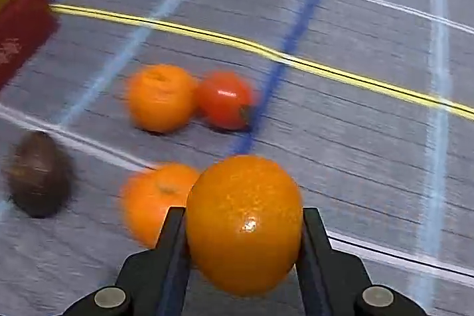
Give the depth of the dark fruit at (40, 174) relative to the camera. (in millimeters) 167
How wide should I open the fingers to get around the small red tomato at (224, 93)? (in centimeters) 2.9
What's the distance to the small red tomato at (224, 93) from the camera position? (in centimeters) 20.4
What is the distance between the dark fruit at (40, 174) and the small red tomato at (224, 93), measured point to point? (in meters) 0.098
